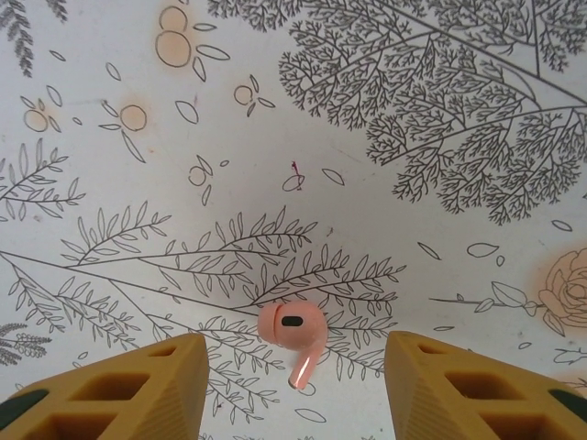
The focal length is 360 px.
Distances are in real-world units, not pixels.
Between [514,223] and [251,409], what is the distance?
0.356 ft

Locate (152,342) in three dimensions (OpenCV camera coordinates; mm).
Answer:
(-51, 45, 130)

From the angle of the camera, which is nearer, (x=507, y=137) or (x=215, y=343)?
(x=507, y=137)

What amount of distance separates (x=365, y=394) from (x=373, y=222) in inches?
2.42

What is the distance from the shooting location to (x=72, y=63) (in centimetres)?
11.0

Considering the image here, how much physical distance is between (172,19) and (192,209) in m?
0.056

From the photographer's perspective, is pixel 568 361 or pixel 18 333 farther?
pixel 18 333

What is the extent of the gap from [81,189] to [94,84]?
0.034 metres

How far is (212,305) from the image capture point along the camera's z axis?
4.86 inches

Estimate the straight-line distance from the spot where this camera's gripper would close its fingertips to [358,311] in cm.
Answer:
3.1

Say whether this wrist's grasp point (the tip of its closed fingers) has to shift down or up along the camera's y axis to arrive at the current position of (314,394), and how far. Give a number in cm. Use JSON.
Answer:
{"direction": "down", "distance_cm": 2.8}

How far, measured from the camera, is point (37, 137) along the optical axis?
11.7 centimetres

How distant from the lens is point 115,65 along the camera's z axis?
0.355ft

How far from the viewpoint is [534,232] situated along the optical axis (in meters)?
0.104

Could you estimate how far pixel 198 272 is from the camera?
0.398 feet

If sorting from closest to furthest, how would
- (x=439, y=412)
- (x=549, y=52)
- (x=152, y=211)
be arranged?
(x=439, y=412), (x=549, y=52), (x=152, y=211)

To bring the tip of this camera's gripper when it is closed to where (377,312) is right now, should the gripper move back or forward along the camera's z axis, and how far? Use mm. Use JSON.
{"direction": "forward", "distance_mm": 23}

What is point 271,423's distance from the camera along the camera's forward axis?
132 mm

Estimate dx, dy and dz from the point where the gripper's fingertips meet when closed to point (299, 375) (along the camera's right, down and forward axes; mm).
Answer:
(1, 20, 30)

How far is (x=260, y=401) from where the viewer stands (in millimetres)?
130

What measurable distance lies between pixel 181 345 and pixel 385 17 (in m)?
0.098

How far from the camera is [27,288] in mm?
132

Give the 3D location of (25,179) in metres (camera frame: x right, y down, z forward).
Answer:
(-0.091, -0.014, 0.121)

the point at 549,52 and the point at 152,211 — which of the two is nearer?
the point at 549,52

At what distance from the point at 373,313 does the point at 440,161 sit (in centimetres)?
5.1

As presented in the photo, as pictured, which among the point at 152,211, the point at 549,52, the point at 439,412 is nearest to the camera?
the point at 439,412

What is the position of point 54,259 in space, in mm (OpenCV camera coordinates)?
(-85, 14, 128)
